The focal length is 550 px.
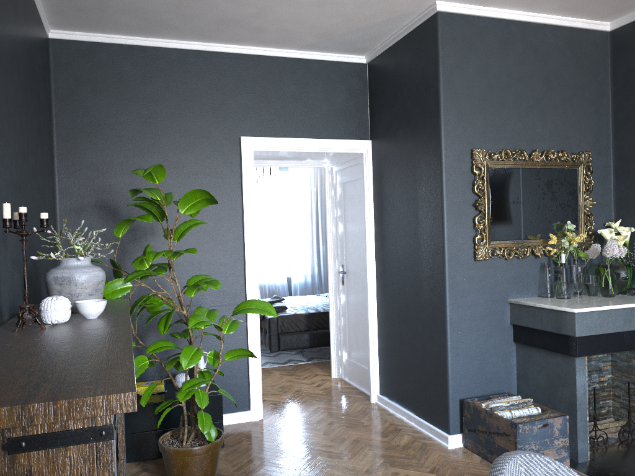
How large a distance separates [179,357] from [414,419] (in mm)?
1902

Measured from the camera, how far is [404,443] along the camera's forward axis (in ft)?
12.6

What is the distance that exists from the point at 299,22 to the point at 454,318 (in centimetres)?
236

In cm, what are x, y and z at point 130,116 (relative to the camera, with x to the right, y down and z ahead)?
(-140, -97, 412)

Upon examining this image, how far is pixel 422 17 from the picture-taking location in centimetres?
384

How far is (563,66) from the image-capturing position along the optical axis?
4.04m

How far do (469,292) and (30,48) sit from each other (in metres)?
3.10

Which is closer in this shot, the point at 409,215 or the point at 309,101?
the point at 409,215

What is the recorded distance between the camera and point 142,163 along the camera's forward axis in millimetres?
4153

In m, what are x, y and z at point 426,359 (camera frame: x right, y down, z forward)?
(0.79, 0.82, 4.00)

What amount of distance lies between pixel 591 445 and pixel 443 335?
120 centimetres

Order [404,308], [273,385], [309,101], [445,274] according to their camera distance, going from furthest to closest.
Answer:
[273,385] → [309,101] → [404,308] → [445,274]

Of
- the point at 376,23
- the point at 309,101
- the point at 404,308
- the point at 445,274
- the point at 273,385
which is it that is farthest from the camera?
the point at 273,385

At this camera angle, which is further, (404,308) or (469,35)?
(404,308)

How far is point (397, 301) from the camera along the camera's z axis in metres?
4.40

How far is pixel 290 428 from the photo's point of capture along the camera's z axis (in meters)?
4.21

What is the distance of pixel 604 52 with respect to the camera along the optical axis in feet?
13.7

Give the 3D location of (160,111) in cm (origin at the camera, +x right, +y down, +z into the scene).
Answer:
(-120, -103, 419)

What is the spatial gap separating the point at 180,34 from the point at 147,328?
2.22 meters

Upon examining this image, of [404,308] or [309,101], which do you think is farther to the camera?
[309,101]

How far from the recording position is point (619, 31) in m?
4.10

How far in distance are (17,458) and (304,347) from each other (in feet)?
17.9

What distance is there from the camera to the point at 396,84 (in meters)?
4.28
